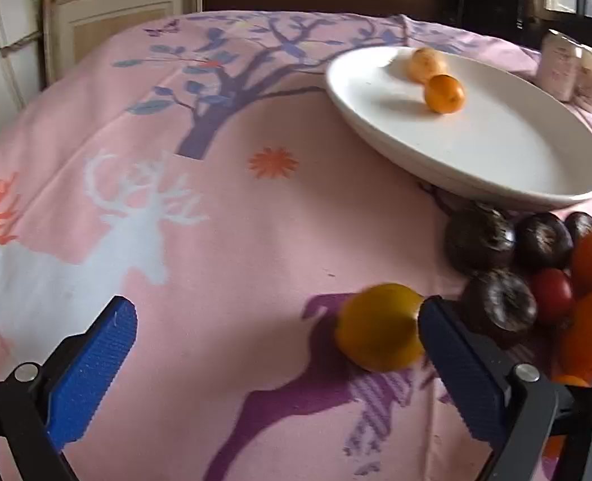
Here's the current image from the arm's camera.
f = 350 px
What's the z-distance of the smooth yellow-orange citrus @ (380, 327) from the camera? Approximately 125 mm.
distance from camera to the spot at (46, 73)? Approximately 1015 mm.
Need the closer of the spot at (2, 151) and the spot at (204, 390) to the camera. The spot at (204, 390).
Tell me the distance between the camera and the spot at (467, 29). Approximately 874 mm.
